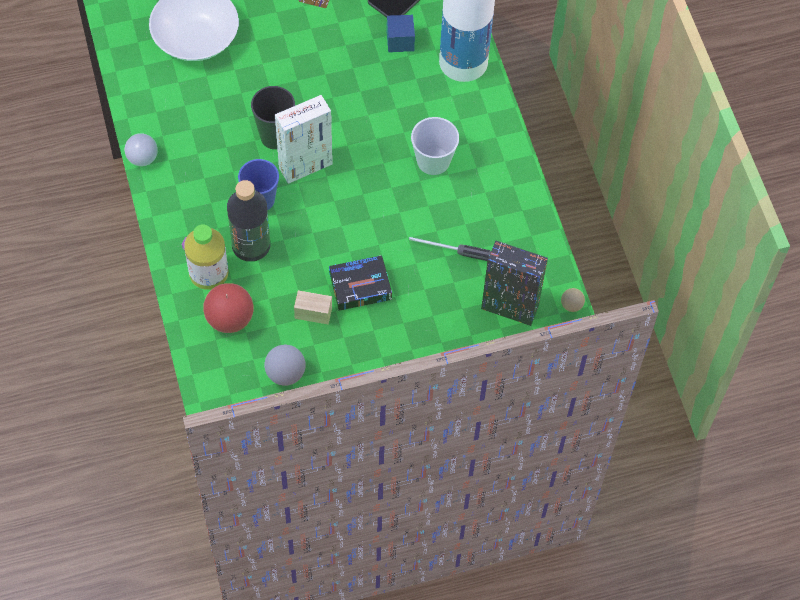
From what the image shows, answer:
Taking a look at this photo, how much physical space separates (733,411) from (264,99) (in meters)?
1.245

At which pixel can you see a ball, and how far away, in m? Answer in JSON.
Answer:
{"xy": [141, 149], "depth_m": 3.131}

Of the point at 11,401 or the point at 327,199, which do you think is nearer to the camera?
the point at 327,199

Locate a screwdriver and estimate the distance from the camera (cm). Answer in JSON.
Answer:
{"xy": [461, 249], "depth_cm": 309.5}

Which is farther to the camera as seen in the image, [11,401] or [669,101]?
[11,401]

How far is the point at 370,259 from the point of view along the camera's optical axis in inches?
121.00

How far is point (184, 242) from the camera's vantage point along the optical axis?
3095 millimetres

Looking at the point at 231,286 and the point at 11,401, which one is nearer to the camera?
the point at 231,286

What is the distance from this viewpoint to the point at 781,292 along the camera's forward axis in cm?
388.8

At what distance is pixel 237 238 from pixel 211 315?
14.3cm

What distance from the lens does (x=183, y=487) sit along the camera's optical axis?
3661 mm

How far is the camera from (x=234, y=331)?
9.857 ft

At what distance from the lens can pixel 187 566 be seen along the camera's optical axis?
3586 mm

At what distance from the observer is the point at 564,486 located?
3.308m

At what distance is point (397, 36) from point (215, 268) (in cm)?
56.8

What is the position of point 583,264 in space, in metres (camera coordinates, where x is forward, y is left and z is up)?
(3.909, -0.393, 0.076)

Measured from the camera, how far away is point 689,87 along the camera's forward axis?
3247 mm

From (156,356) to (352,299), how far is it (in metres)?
0.873

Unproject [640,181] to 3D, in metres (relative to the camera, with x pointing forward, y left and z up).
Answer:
(3.683, -0.485, 0.239)
